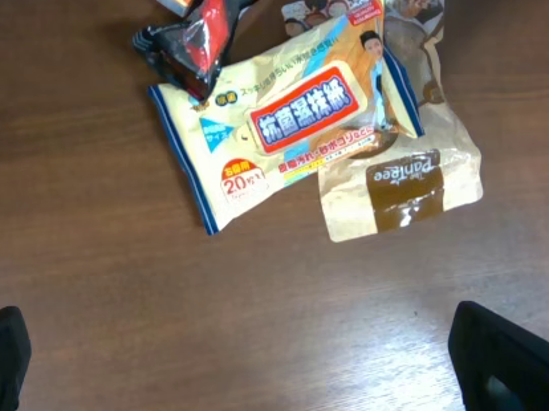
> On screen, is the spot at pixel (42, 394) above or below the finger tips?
Below
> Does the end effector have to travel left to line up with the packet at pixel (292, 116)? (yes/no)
No
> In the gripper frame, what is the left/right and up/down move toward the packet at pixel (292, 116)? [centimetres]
right by 4.2, down by 4.1
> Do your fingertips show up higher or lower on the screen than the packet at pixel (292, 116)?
Lower
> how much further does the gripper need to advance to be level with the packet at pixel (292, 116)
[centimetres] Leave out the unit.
27.2
